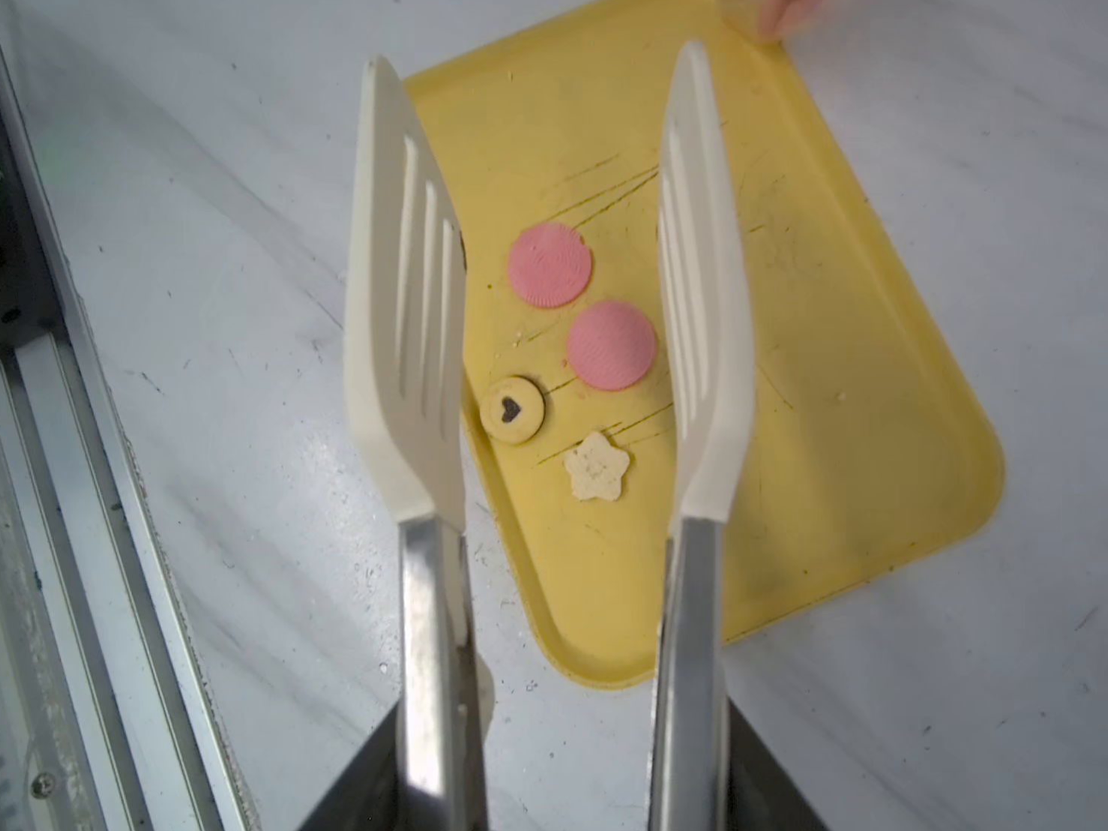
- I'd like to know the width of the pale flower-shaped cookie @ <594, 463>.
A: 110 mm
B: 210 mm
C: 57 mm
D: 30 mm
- D
